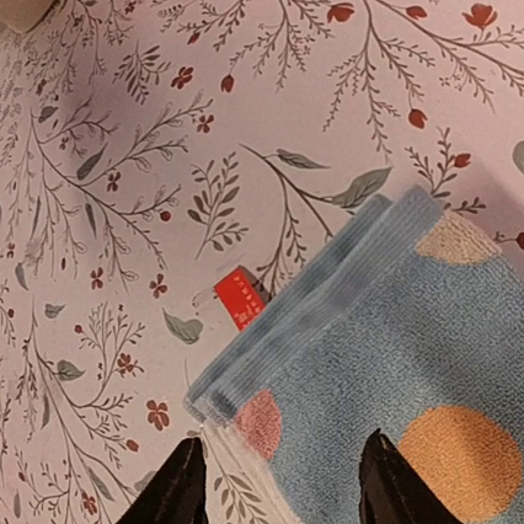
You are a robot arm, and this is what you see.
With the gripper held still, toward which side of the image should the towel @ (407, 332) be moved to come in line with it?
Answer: Left.
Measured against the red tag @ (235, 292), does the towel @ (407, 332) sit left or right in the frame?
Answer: Right.
